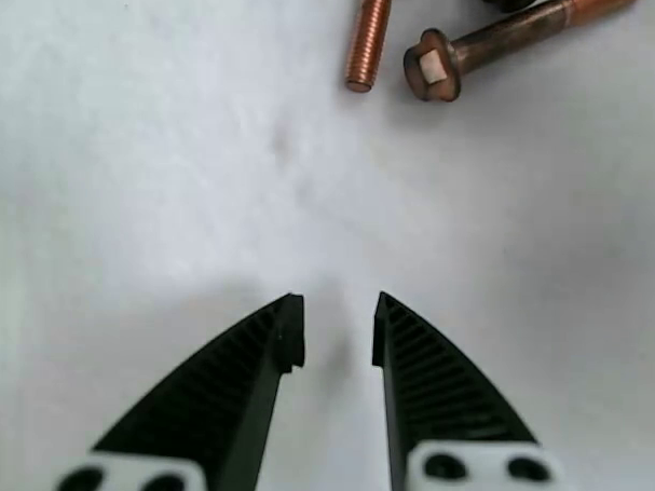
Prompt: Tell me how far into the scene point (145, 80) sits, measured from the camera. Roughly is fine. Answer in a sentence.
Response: I'd estimate 6 inches.

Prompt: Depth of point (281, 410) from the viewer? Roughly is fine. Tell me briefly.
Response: Looks like 5 inches.

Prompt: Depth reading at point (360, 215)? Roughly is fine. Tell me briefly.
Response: Somewhere near 6 inches.

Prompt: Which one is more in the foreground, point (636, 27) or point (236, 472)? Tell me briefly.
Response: point (236, 472)

